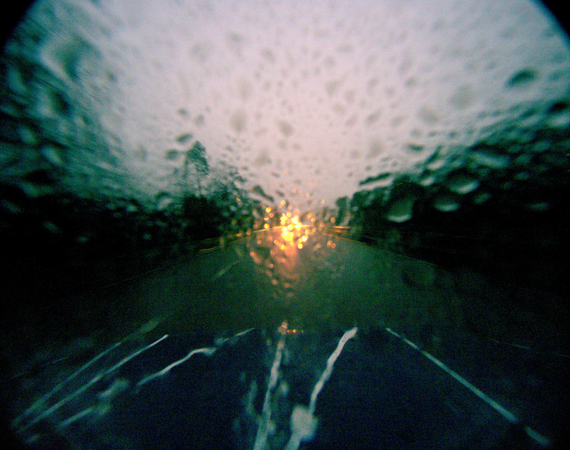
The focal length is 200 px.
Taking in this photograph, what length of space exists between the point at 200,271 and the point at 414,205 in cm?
4131

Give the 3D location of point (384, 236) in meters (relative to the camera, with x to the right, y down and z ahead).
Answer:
(6.25, 0.59, 12.72)

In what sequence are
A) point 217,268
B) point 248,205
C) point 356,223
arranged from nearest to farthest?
point 217,268
point 356,223
point 248,205

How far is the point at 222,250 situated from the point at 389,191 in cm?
4895

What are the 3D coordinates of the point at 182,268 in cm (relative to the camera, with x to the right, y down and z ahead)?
(-452, 181, 876)

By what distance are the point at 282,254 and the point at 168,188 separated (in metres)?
24.1

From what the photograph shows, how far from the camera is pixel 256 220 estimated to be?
6067cm

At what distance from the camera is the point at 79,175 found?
13329mm

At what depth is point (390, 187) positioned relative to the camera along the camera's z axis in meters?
45.9

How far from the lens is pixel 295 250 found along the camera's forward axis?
12.6 metres

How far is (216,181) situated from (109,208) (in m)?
22.7

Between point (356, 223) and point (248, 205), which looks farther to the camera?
point (248, 205)

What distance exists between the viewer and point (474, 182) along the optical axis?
87.9 feet

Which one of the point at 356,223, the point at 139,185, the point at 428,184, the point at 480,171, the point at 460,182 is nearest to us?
the point at 139,185

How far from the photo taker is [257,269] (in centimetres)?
758

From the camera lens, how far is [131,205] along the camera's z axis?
1653cm

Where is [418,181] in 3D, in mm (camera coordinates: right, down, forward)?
(25683, -8951, 38947)

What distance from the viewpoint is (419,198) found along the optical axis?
38.0m

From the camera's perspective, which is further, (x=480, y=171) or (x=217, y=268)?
(x=480, y=171)

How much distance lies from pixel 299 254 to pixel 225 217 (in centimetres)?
3243

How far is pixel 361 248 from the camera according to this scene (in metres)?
13.1

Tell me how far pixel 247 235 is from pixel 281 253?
1914cm

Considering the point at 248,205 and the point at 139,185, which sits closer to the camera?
the point at 139,185
